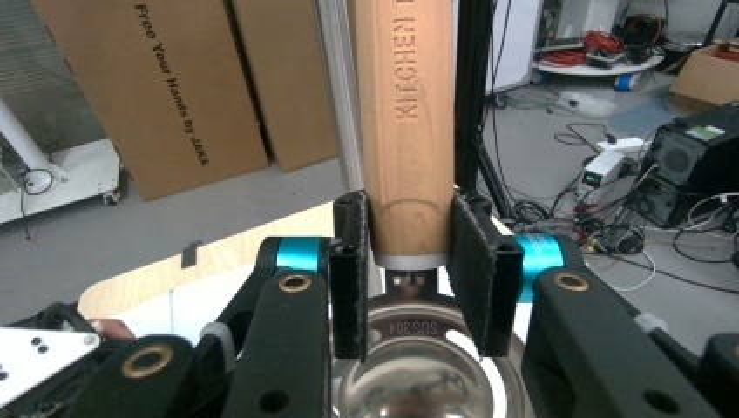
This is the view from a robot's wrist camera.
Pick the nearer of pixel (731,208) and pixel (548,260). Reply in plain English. Pretty sure it's pixel (548,260).
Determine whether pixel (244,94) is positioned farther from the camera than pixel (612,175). Yes
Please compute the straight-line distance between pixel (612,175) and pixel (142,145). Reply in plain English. Best guess: 1.98 meters.
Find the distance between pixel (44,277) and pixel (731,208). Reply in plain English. 2.57 meters
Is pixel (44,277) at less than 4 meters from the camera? Yes
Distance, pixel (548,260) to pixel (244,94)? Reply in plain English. ~1.85 meters
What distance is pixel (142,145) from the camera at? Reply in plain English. It's 1.67 meters away.
